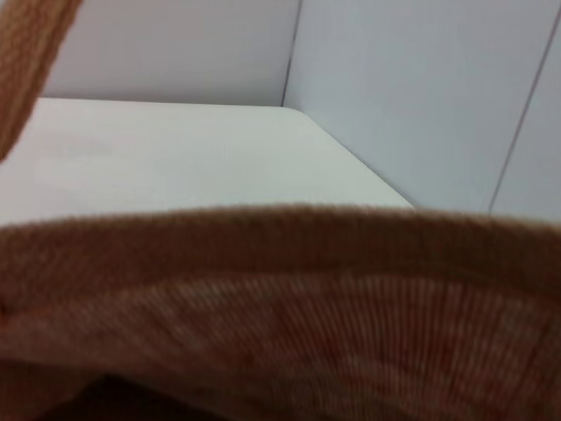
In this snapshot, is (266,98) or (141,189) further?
(266,98)

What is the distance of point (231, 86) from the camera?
0.792 meters

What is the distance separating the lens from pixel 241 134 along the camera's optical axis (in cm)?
68.0

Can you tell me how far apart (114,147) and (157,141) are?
0.046 meters

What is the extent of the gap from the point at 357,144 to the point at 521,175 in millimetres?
231

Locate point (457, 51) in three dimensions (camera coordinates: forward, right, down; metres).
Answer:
(0.531, 0.146, -0.132)

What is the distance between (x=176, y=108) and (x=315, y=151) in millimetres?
171

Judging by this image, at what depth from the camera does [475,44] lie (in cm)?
51.2

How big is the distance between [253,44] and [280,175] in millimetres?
257

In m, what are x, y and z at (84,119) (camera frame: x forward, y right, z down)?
(0.652, -0.199, -0.093)

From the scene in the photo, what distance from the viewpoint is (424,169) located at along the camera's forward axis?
0.578 metres

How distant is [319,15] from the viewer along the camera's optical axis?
29.49 inches

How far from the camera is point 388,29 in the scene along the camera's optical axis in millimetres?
624

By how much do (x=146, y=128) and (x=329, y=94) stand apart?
0.218 metres

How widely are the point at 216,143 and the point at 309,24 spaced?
0.227m

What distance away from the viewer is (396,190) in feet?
2.022

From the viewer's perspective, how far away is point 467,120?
1.719 feet

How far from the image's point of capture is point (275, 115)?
762mm

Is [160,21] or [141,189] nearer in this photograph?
[141,189]

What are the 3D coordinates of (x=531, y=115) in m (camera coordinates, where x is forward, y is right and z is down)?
(0.465, 0.181, -0.069)
